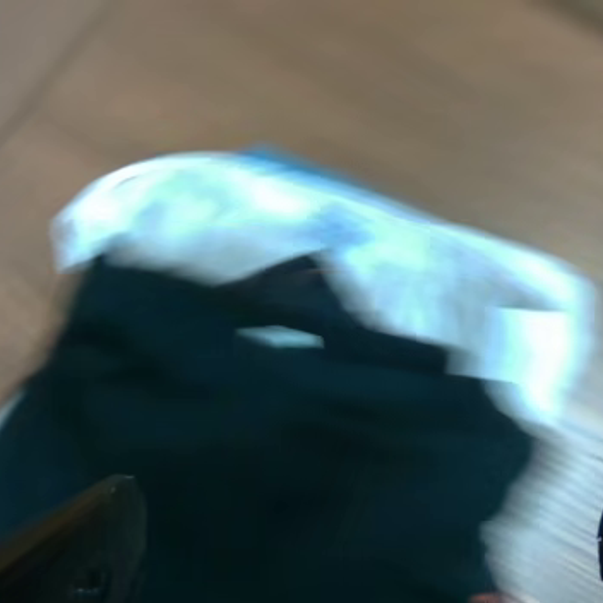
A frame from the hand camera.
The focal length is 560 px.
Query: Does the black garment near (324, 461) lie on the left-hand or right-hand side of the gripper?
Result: Left, as far as I can tell.
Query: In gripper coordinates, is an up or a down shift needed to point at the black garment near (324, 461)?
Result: Move down.
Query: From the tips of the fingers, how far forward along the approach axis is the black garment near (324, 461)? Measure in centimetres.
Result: Approx. 14.4 cm.
